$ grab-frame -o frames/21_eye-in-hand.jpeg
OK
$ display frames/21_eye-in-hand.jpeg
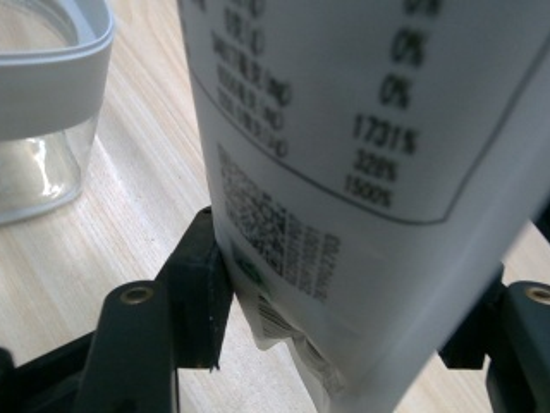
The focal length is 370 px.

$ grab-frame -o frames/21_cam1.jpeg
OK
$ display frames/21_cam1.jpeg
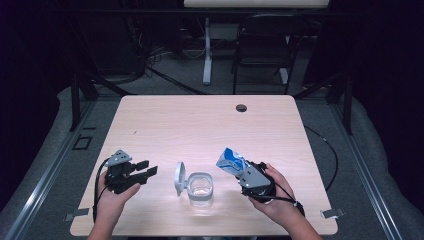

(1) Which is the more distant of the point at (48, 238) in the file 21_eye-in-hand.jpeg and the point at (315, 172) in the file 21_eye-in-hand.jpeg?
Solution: the point at (48, 238) in the file 21_eye-in-hand.jpeg
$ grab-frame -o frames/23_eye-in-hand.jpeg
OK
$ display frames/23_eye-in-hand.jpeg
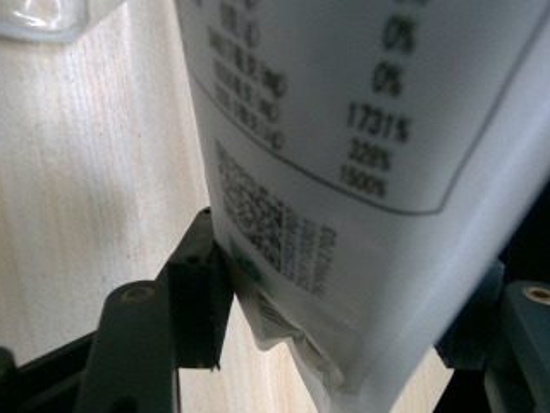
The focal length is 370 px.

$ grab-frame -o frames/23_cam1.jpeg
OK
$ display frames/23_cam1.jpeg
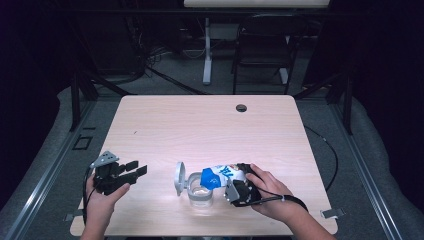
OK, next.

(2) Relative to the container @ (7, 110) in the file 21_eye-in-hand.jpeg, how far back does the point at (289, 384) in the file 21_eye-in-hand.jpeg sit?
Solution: 8.9 centimeters
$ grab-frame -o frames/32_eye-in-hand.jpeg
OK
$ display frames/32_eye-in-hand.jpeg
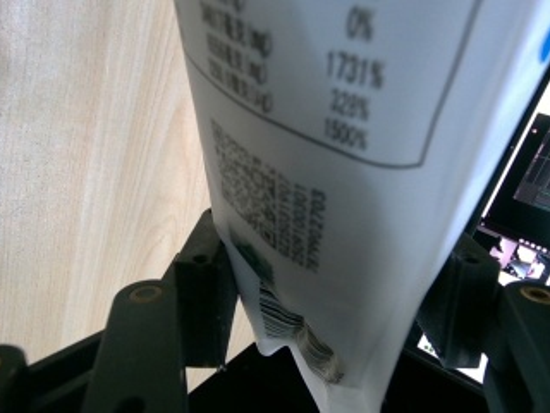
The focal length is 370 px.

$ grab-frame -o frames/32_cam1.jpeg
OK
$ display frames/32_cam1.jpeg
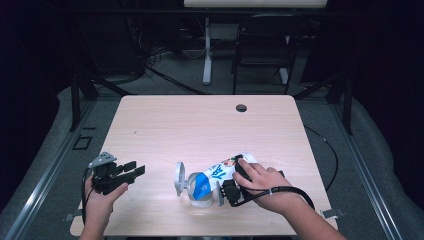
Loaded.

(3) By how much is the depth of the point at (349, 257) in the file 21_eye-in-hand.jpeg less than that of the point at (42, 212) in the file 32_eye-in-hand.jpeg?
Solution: 12.4 centimeters
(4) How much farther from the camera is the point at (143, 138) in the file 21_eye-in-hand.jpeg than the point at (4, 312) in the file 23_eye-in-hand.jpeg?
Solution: 10.1 centimeters
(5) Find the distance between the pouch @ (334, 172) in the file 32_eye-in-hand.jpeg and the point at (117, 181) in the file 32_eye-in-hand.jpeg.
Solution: 18.2 centimeters
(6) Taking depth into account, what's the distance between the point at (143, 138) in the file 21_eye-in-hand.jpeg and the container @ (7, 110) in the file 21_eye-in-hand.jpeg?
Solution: 12.1 centimeters
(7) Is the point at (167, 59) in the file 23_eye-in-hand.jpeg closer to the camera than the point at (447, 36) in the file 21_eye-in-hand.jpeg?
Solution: no
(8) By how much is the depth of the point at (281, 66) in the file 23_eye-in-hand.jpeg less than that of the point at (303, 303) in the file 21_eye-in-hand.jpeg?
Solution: 2.4 centimeters
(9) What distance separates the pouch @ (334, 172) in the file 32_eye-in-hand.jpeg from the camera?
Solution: 4.9 centimeters
